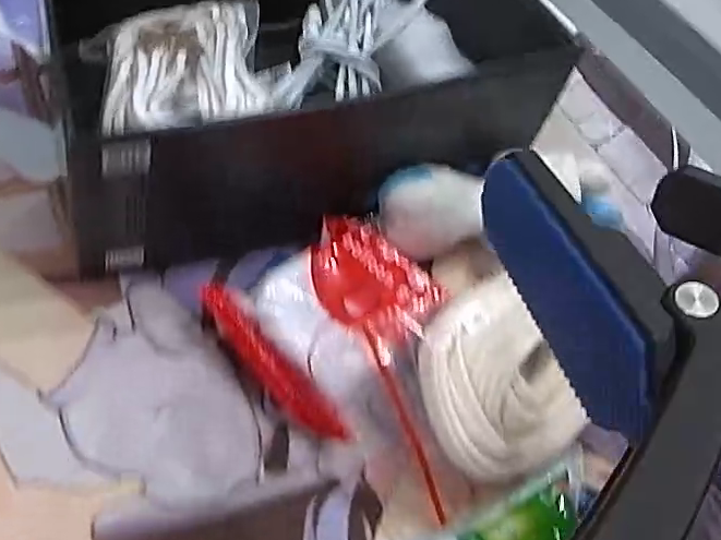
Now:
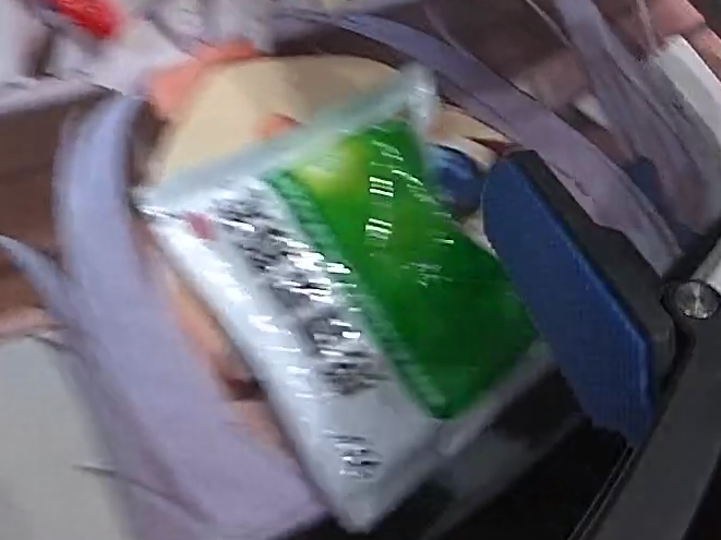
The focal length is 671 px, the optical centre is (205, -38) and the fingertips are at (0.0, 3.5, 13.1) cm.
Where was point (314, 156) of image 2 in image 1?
[497, 520]
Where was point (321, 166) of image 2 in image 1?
[501, 530]
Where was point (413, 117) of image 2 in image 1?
[569, 479]
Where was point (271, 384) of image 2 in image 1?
out of view
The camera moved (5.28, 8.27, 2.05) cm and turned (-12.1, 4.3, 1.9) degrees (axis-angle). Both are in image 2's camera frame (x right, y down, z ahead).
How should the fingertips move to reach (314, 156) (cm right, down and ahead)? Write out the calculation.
In image 1: (497, 520)
Lens distortion: too large to triangulate
Depth ≈ 14.3 cm
Right of the camera ≈ 2.4 cm
Down from the camera ≈ 4.3 cm
Offset = (right, down, depth) − fingertips = (2.4, 4.3, 14.3) − (0.0, 3.5, 13.1) = (2.4, 0.8, 1.2) cm
Is that point where the fingertips would close? maybe
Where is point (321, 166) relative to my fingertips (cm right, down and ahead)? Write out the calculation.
In image 1: (501, 530)
Lens distortion: too large to triangulate
Depth ≈ 14.1 cm
Right of the camera ≈ 2.5 cm
Down from the camera ≈ 4.5 cm
Offset = (right, down, depth) − fingertips = (2.5, 4.5, 14.1) − (0.0, 3.5, 13.1) = (2.5, 1.0, 1.0) cm
Is that point where the fingertips would close? maybe
